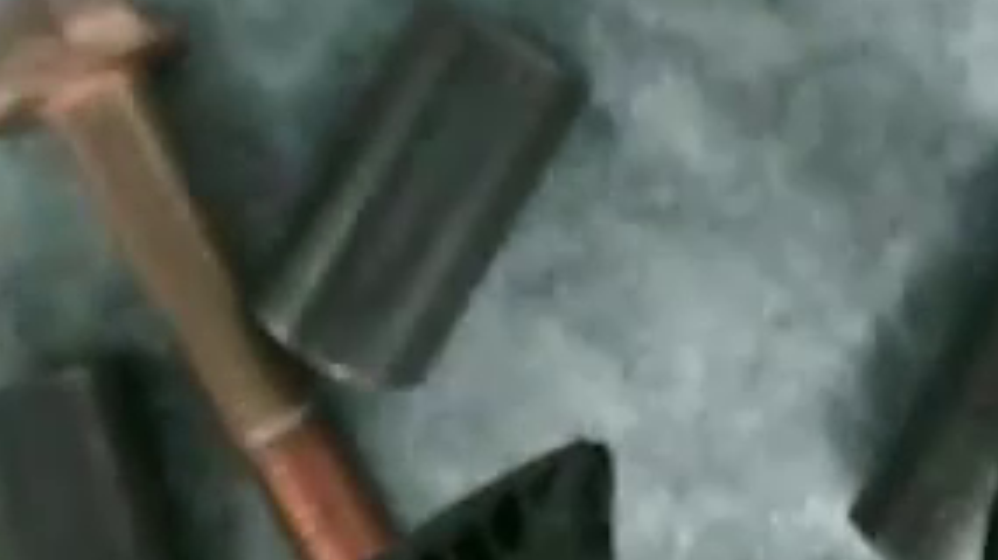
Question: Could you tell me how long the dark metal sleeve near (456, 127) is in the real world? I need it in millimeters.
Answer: approx. 35 millimeters

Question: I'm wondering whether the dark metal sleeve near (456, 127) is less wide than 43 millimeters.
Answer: yes

